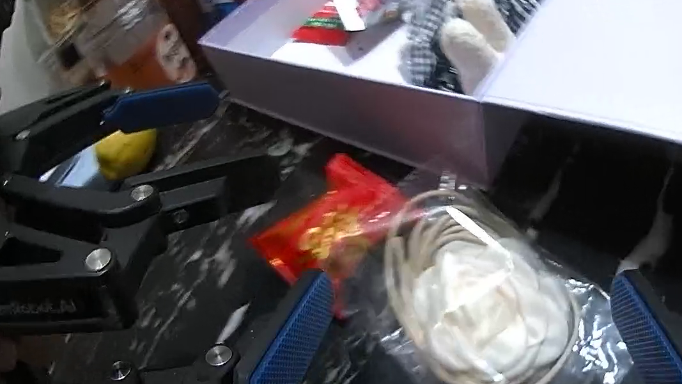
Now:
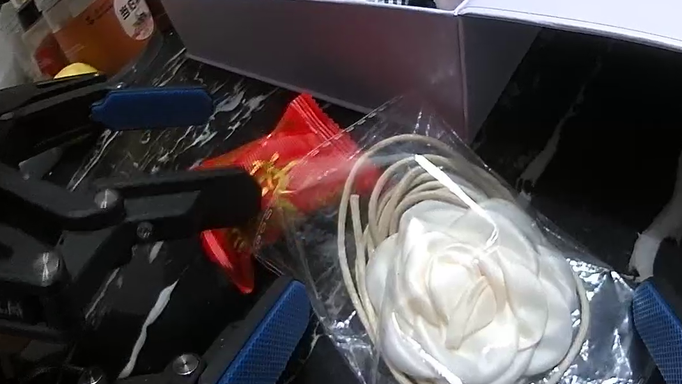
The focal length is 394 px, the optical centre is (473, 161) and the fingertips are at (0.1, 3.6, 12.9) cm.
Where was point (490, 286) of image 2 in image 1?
[505, 301]
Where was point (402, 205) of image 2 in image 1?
[435, 245]
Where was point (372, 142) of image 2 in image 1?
[411, 197]
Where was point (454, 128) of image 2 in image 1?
[474, 183]
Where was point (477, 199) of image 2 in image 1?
[494, 237]
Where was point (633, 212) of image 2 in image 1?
[616, 242]
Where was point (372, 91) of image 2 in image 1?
[405, 147]
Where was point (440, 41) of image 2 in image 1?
[462, 118]
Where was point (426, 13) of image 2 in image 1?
[450, 97]
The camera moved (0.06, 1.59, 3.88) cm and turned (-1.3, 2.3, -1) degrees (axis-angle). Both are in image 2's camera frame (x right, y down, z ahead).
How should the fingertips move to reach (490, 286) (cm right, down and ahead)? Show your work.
In image 1: (505, 301)
Lens distortion: small
Corrected for the turn = (505, 301) rotated by (1.3, -2.3, 1) degrees = (487, 291)
Parallax in y = 291 - 286 = 5 px, too small to triangulate
Depth ≈ 10.0 cm
Right of the camera ≈ 0.5 cm
Down from the camera ≈ 3.3 cm
From the fingertips = (right, down, depth) - fingertips = (0.5, 3.3, 10.0) - (0.1, 3.6, 12.9) = (0.4, -0.3, -2.9) cm
If I closed now, would that point be between the fingertips? maybe
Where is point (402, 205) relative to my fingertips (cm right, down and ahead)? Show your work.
In image 1: (435, 245)
Lens distortion: small
Corrected for the turn = (435, 245) rotated by (1.3, -2.3, 1) degrees = (418, 235)
Parallax in y = 235 - 205 = 30 px
Pixels from centre = 235 - 161 = 74 px
Depth = (focal length × move down - pixels from centre × move ahead) / parallax = (394 × 1.59 - 74 × 3.88) / 30 = (626.46 - 287.12) / 30 = 339.34 / 30 = 11.3 cm
Right of the camera = (x - centre x) × depth / focal length = (402 - 473) × 11.3 / 394 = -2.0 cm
Down from the camera = (y - centre y) × depth / focal length = (205 - 161) × 11.3 / 394 = 1.3 cm
From the fingertips = (right, down, depth) - fingertips = (-2.0, 1.3, 11.3) - (0.1, 3.6, 12.9) = (-2.1, -2.3, -1.6) cm
If I closed now, would that point be between the fingertips? no
